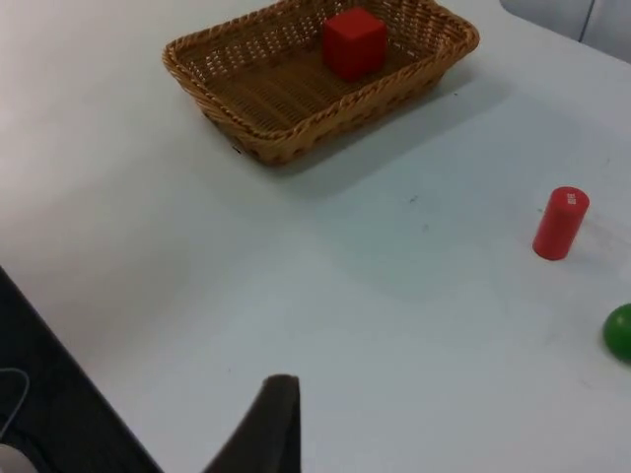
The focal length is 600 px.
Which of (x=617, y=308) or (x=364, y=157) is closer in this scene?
(x=617, y=308)

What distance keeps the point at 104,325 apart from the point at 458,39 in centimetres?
46.2

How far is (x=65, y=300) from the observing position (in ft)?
1.591

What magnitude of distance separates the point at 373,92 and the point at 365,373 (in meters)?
0.275

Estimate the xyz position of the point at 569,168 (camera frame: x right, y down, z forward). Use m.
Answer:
(0.247, -0.083, 0.586)

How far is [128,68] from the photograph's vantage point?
704 mm

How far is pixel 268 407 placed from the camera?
9.9cm

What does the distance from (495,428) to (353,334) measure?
119 mm

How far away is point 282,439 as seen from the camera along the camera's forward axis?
88 mm

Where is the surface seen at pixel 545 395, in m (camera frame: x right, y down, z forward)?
(0.163, 0.100, 0.426)

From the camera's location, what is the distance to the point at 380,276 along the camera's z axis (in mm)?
498

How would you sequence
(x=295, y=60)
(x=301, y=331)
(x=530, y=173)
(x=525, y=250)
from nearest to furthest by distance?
(x=301, y=331) < (x=525, y=250) < (x=530, y=173) < (x=295, y=60)

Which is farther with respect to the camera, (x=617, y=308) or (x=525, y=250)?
(x=525, y=250)

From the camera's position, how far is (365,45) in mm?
631

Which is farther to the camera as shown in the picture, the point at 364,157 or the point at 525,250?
the point at 364,157

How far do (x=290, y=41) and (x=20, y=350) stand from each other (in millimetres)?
1040

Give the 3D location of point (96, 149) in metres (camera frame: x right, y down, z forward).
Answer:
(-0.219, -0.105, 0.608)

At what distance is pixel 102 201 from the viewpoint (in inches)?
22.02

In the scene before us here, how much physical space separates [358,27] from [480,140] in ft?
0.569

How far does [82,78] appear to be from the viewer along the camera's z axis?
691mm

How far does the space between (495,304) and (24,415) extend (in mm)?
1125

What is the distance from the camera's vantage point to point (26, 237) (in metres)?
0.529

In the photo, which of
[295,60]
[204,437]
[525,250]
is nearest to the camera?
[204,437]
